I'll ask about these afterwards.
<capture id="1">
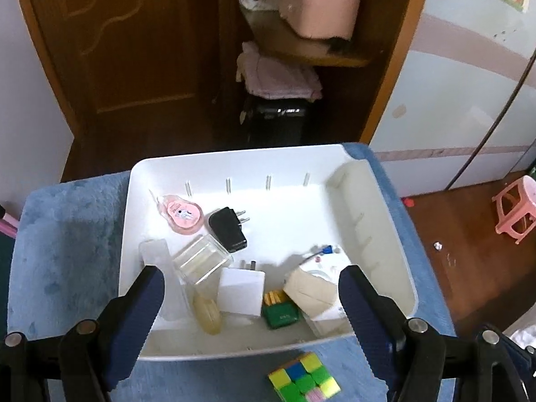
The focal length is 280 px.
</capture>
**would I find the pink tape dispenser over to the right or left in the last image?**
left

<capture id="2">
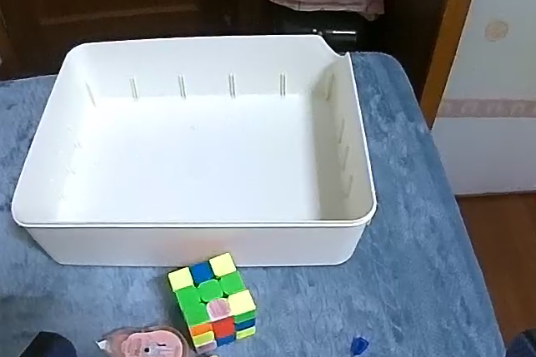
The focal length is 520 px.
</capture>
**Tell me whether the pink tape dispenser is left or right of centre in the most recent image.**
left

